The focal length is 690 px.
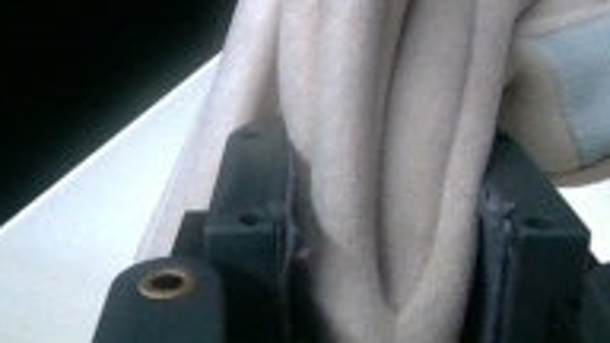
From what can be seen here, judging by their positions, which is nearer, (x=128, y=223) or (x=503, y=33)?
(x=503, y=33)

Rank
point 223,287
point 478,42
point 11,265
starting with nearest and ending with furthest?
point 223,287, point 478,42, point 11,265

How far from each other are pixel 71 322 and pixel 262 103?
9.46 inches

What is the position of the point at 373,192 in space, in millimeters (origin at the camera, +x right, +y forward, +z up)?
(8, 86, -3)

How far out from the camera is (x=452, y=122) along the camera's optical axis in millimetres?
89

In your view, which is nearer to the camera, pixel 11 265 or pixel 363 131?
pixel 363 131

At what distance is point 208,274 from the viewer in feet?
0.235

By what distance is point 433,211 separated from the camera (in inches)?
3.39

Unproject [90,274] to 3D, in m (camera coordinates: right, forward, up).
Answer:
(-0.099, 0.319, -0.047)

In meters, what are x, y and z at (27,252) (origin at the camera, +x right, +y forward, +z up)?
(-0.119, 0.295, -0.035)

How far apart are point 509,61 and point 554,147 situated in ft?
0.047

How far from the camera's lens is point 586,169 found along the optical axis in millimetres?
102

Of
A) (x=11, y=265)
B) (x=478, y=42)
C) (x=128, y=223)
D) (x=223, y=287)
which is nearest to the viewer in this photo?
(x=223, y=287)

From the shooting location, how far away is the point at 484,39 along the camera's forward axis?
0.091 m

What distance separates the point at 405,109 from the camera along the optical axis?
0.291ft

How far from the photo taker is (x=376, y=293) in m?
0.085

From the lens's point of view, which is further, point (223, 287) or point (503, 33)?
point (503, 33)

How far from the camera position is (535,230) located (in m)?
0.074

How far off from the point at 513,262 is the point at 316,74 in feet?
0.109

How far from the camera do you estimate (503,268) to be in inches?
3.07

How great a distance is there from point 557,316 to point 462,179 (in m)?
0.020

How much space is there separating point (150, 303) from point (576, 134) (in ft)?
0.214
